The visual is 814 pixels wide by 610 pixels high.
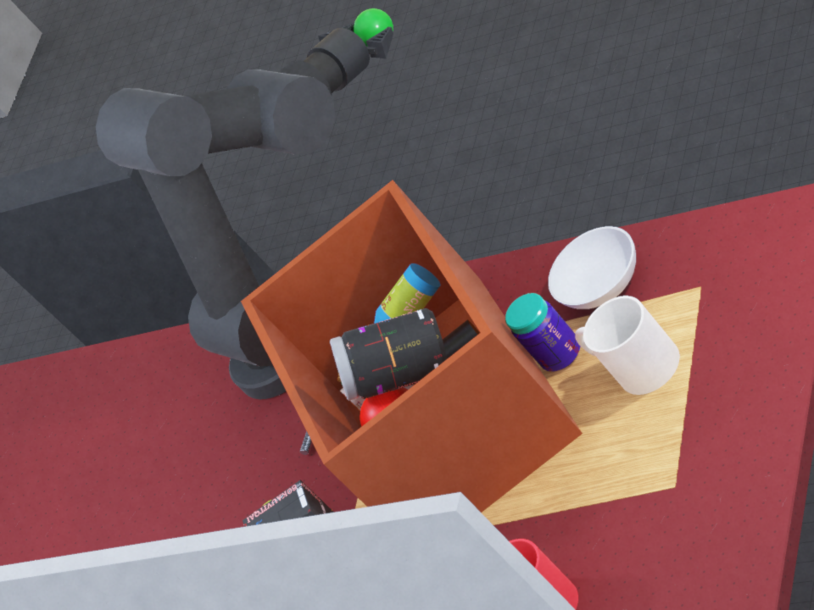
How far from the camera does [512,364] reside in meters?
2.999

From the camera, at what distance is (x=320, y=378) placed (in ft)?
10.970

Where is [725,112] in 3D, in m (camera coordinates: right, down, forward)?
(0.577, -0.349, 4.464)

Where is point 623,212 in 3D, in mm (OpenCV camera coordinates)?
(391, -168, 4453)

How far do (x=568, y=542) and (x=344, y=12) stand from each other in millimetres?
2588

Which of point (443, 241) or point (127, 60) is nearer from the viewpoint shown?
point (443, 241)

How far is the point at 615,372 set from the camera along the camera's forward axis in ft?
10.028

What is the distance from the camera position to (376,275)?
332.2 centimetres

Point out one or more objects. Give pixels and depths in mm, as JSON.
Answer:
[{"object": "ball", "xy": [371, 24], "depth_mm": 3519}, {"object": "mug", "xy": [630, 345], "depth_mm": 3015}]

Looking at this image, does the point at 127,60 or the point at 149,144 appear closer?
the point at 149,144

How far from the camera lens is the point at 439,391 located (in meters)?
2.984

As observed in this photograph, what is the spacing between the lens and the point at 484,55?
499.2 cm

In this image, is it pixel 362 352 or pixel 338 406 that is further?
pixel 338 406

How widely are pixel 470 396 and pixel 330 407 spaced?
0.985ft

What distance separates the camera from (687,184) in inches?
173.33

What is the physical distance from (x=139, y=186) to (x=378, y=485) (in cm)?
143.5

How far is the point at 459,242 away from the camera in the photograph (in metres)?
4.667

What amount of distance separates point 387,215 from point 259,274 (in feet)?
4.321
